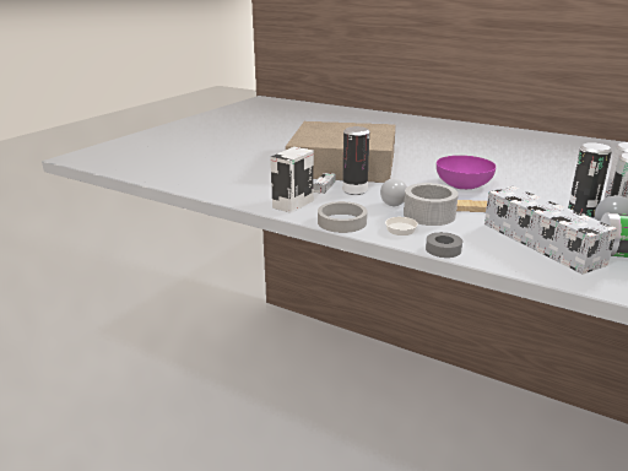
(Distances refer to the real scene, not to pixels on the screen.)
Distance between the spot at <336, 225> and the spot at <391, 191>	15.2 centimetres
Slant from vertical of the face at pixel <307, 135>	90°
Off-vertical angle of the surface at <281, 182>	0°
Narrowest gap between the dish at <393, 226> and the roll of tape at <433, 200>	1.4 centimetres
